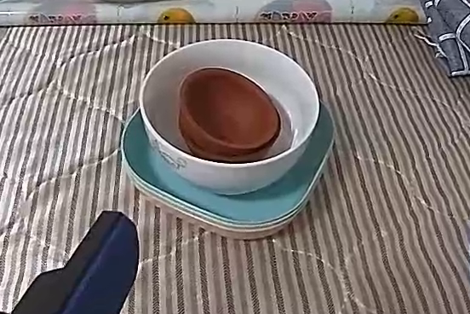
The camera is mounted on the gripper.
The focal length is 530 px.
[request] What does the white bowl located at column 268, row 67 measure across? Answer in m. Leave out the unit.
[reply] 0.120
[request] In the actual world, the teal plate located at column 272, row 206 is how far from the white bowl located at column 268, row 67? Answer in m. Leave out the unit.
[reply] 0.107
